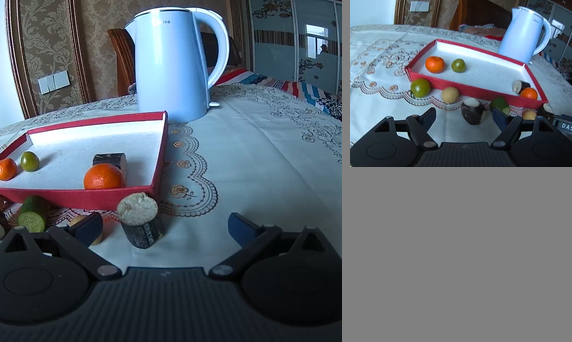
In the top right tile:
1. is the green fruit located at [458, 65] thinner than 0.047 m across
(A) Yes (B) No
(A)
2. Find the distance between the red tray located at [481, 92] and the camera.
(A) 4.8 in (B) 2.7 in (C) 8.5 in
(C)
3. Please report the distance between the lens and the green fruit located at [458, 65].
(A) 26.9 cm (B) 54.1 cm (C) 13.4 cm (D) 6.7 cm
(A)
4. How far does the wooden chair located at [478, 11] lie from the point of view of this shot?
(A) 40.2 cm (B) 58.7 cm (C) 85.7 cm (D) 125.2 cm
(D)
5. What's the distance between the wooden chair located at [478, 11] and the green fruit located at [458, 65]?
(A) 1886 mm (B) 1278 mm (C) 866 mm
(B)
